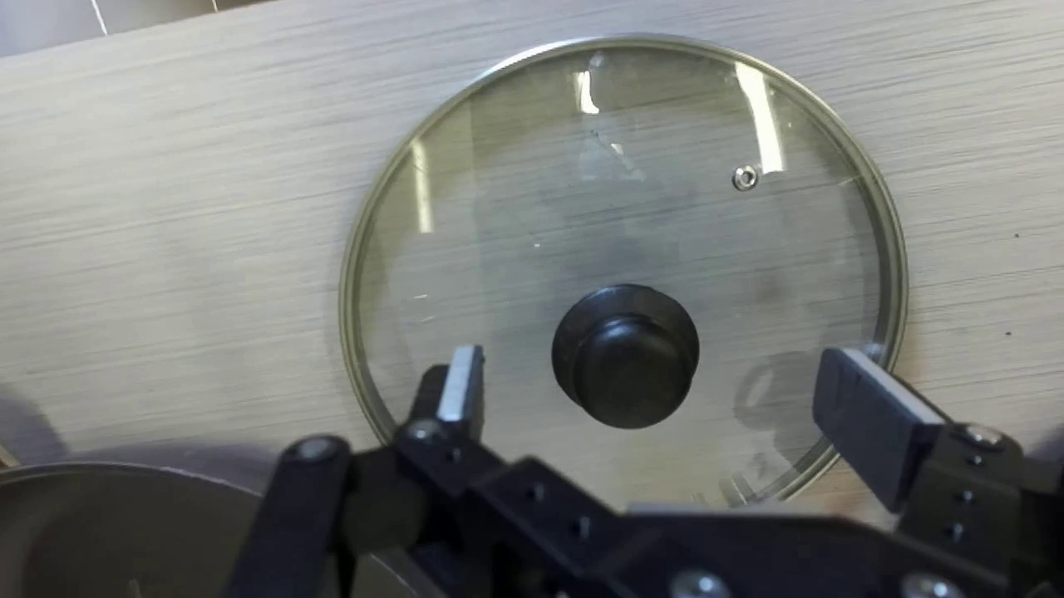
Prompt: Find the true width of the black knob.
Response: 6 centimeters.

Prompt: How far from the camera would you say the lid at x=626, y=227 is?
Response: 27 centimeters.

Prompt: Camera-to-black knob range?
Response: 23 centimeters.

